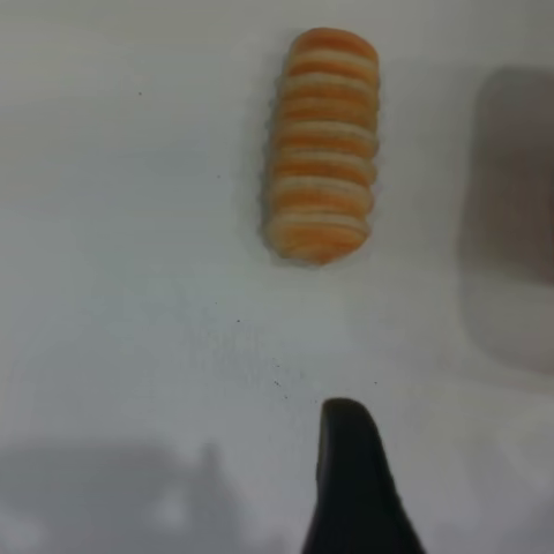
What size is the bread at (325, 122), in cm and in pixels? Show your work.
True size: about 14.6 cm
Edges: (310, 263), (336, 29)
Apparent size = sqrt((336 - 310)^2 + (263 - 29)^2) = 235 px
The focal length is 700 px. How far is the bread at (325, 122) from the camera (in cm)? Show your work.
Depth = focal length * true size / apparent size = 700 * 14.6 / 235 = 43.5 cm
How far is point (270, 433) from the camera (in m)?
0.394
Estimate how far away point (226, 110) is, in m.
0.444
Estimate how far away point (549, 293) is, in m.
0.441
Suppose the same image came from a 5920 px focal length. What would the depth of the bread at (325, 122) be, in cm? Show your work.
Depth = focal length * true size / apparent size = 5920 * 14.6 / 235 = 367.8 cm
